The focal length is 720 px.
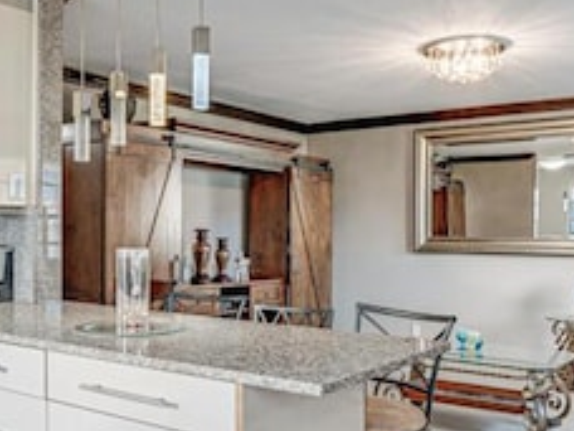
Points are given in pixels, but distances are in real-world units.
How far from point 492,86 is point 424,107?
0.88m

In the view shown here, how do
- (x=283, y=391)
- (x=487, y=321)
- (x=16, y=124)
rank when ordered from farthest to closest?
1. (x=487, y=321)
2. (x=16, y=124)
3. (x=283, y=391)

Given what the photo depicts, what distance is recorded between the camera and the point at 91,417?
2045mm

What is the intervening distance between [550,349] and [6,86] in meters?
4.62

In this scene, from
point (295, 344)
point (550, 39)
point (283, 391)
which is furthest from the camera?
point (550, 39)

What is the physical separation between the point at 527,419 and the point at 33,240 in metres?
2.78

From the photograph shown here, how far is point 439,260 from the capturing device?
20.9ft

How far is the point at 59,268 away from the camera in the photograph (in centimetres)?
317

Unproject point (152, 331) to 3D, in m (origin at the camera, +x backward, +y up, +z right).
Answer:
(-2.33, -0.38, -0.44)

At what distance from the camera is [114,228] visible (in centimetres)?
404

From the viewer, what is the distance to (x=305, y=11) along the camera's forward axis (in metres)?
3.50

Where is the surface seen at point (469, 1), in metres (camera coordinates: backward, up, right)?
(-3.35, 0.97, 0.82)

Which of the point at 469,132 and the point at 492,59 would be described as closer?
the point at 492,59

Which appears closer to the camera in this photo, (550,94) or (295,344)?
(295,344)

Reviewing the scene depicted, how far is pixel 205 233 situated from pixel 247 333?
3.19 m

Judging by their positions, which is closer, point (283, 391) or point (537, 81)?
point (283, 391)

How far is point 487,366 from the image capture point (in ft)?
14.3

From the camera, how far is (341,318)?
6.84m

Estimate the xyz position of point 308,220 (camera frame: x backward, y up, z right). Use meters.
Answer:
(-6.34, -0.05, 0.17)

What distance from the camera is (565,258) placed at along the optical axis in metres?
5.84

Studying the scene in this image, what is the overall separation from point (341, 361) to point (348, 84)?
357cm

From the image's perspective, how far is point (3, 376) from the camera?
2277mm

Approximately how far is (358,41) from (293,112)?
2399 millimetres
